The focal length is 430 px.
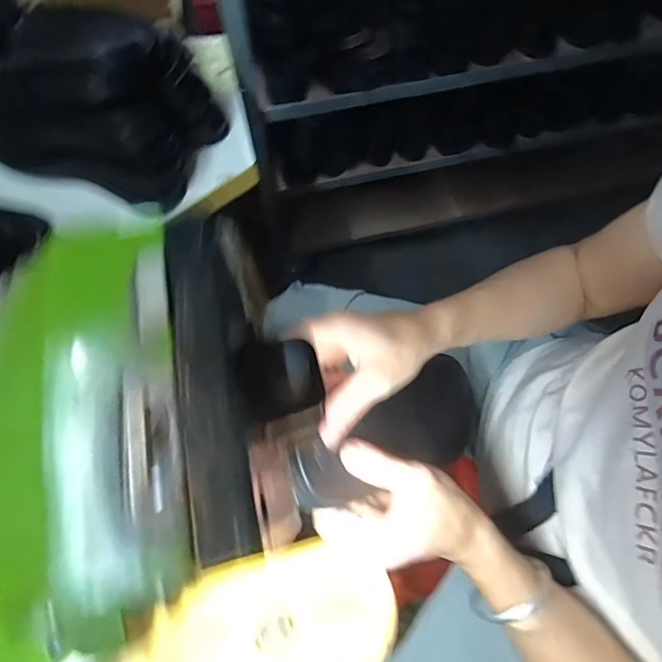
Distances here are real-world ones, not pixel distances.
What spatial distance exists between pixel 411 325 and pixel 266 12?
55.7 centimetres

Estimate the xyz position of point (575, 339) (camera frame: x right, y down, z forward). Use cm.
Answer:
(27.0, 0.6, 47.5)

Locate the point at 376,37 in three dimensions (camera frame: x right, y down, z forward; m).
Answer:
(0.073, -0.464, 0.624)

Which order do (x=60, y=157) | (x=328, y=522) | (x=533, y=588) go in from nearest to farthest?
(x=328, y=522)
(x=533, y=588)
(x=60, y=157)

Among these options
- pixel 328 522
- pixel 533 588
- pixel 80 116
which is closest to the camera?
pixel 328 522

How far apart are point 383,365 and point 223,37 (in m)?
0.593

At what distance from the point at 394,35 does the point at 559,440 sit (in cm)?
61.7

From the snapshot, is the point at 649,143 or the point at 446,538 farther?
the point at 649,143

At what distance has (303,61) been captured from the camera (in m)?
0.650

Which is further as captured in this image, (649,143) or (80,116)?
(649,143)

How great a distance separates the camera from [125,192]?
0.497 m

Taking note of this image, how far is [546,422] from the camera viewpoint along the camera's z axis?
41.9cm

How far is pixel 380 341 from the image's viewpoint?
11.70 inches

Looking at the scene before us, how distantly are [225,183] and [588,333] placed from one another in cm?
46.8

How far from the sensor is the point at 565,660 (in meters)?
0.311

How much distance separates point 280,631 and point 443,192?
116.6cm

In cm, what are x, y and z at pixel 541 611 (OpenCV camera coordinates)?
(14.2, 18.5, 31.4)

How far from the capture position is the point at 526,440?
0.426 m

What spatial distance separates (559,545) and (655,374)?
20.6cm

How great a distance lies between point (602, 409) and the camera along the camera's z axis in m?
0.314

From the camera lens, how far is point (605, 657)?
0.326 meters

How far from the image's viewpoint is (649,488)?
10.05 inches

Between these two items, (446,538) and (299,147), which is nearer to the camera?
(446,538)
